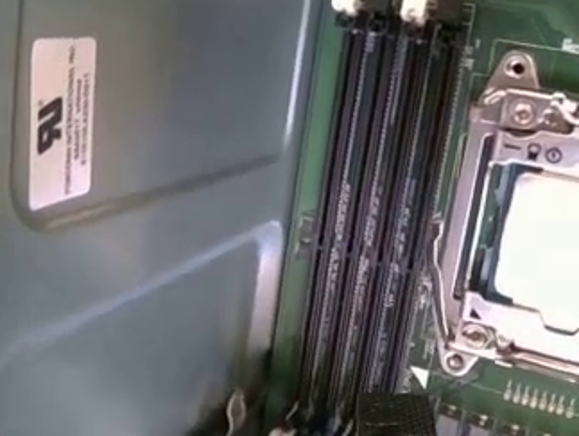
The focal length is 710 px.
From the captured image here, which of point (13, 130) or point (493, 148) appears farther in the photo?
point (493, 148)

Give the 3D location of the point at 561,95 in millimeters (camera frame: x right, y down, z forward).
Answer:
(76, -34, 192)

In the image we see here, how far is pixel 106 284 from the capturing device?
0.509 ft

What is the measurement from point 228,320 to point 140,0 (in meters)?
0.111

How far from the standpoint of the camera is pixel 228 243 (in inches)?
8.10

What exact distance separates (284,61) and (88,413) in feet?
0.362

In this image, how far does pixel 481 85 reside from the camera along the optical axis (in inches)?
8.06

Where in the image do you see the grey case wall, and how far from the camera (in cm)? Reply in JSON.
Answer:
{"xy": [124, 121], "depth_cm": 14.6}

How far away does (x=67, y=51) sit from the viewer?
0.413 ft

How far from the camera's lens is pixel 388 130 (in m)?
0.217

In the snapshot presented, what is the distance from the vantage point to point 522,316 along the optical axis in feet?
0.676

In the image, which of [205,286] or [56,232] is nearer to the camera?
[56,232]

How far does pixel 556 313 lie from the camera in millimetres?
202

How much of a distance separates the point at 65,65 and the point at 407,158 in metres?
0.116

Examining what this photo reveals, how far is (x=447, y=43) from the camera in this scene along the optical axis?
19.7 centimetres

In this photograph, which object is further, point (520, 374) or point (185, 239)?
point (520, 374)

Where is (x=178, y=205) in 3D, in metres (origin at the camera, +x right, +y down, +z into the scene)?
(-0.027, -0.003, 0.174)

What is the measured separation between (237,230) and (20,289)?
0.284 ft
